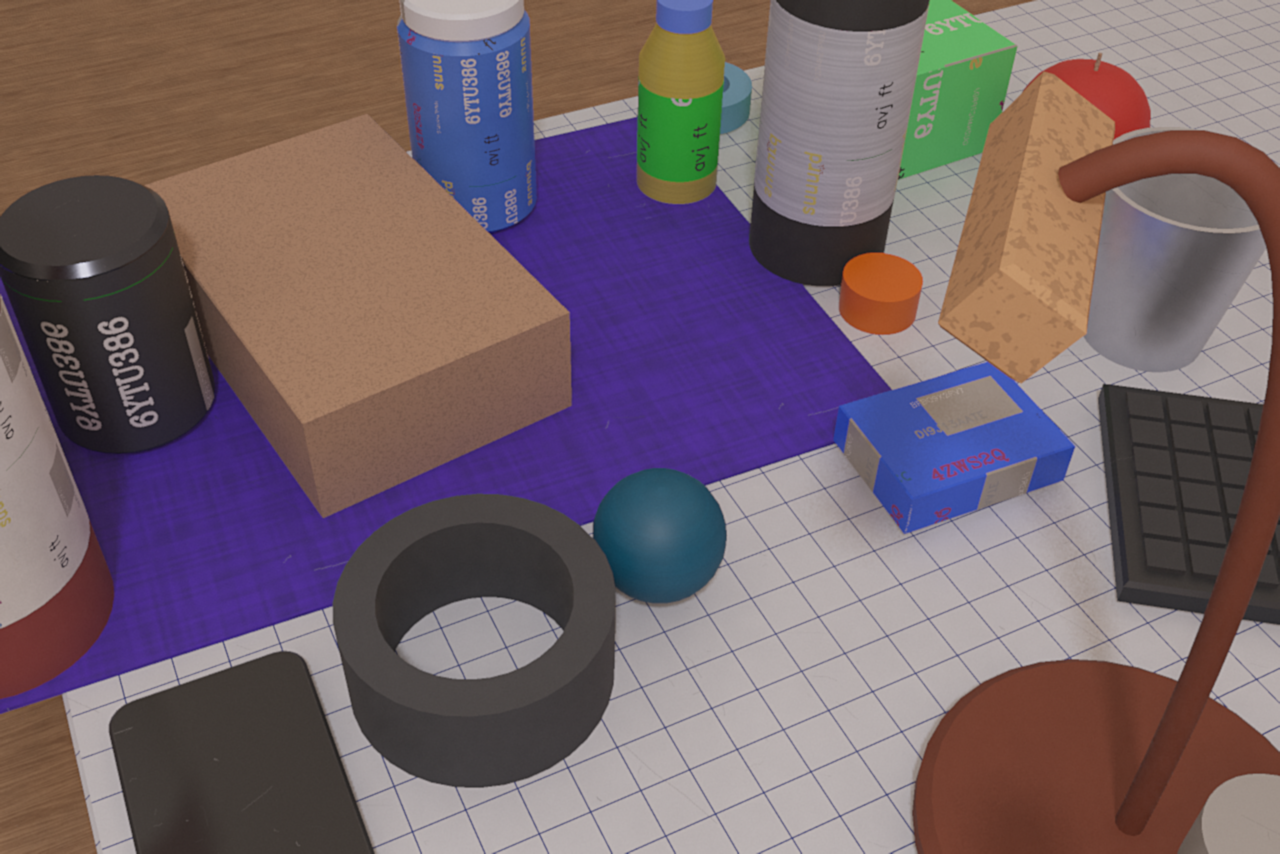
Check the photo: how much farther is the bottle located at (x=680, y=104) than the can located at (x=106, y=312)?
167 millimeters
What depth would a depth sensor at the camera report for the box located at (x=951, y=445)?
614 millimeters
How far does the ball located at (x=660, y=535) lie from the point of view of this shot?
541 millimeters
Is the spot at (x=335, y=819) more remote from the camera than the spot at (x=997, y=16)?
No
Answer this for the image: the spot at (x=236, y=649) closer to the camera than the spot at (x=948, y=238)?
Yes
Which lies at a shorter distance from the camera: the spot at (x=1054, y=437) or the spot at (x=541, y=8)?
The spot at (x=1054, y=437)
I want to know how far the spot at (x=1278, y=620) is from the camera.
573 millimeters
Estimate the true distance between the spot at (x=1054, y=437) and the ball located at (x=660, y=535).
201 millimeters
